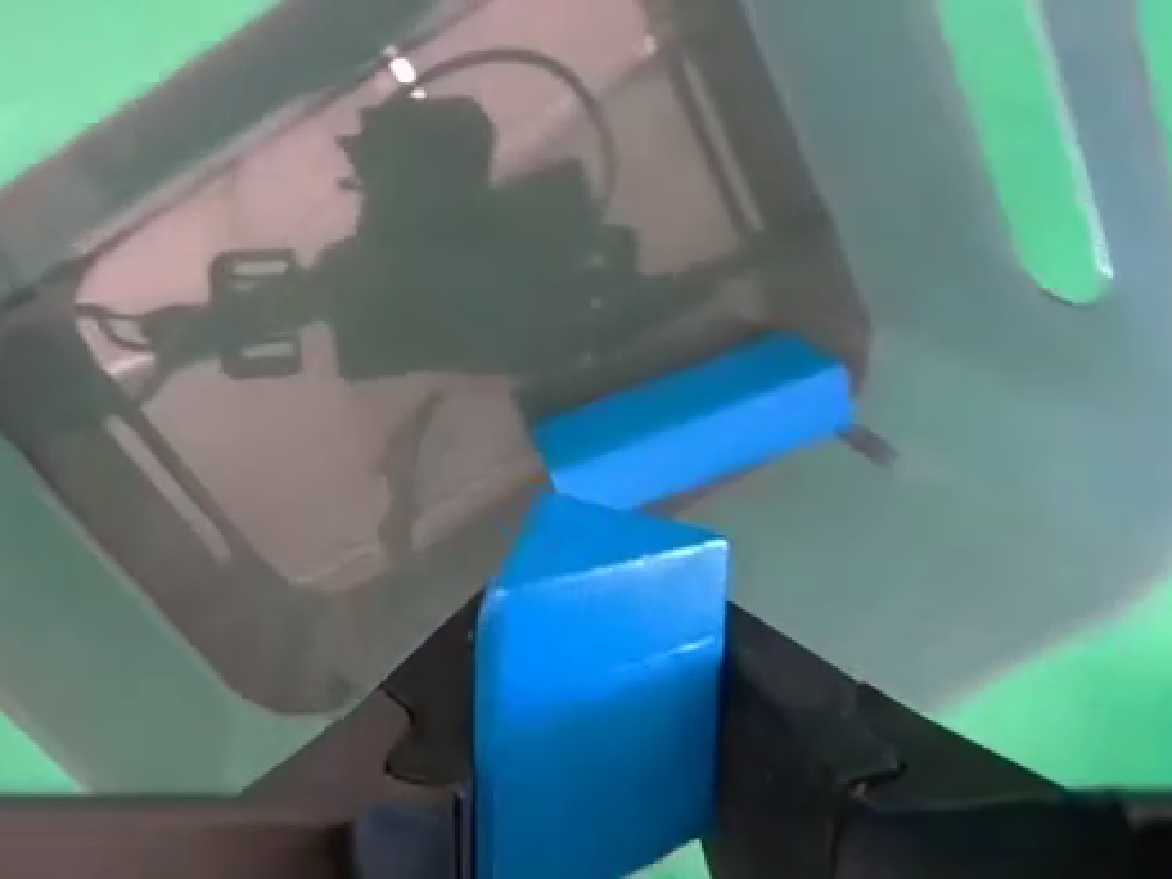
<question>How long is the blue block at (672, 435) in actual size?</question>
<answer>6.7 cm</answer>
